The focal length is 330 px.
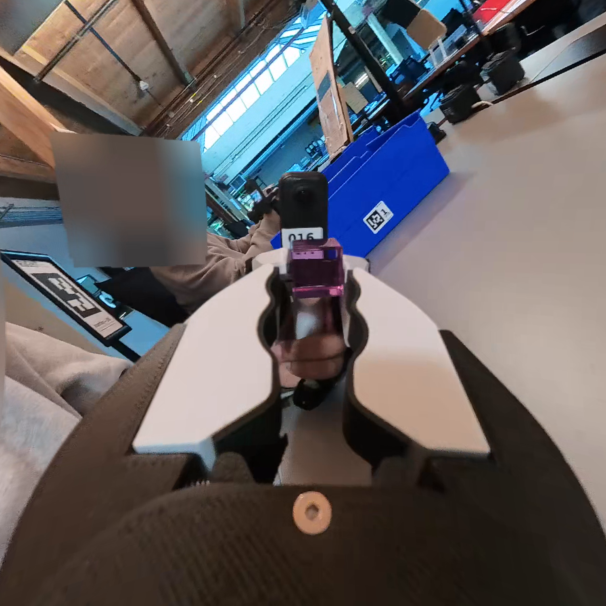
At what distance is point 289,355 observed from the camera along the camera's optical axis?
0.844 ft

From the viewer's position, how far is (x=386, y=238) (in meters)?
0.483

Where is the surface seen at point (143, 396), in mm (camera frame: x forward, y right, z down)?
(75, -35, 20)

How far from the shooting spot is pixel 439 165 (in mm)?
469

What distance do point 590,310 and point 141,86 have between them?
590.2 cm

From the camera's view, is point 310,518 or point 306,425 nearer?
point 310,518

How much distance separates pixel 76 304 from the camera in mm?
853

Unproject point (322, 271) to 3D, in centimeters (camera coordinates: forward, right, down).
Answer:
(15.0, 0.9, -1.6)

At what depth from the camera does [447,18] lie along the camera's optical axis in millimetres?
3561

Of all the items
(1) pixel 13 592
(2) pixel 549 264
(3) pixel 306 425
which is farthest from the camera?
(3) pixel 306 425

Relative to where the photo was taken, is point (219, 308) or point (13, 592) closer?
point (13, 592)

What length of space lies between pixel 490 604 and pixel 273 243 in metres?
0.631

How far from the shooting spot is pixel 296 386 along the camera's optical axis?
28.3 centimetres

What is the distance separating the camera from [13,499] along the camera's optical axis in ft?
0.790

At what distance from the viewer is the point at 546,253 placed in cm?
21.9

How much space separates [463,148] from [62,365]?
25.15 inches

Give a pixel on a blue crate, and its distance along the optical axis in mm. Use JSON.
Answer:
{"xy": [388, 173], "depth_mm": 454}

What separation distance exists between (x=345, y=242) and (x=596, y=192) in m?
0.291
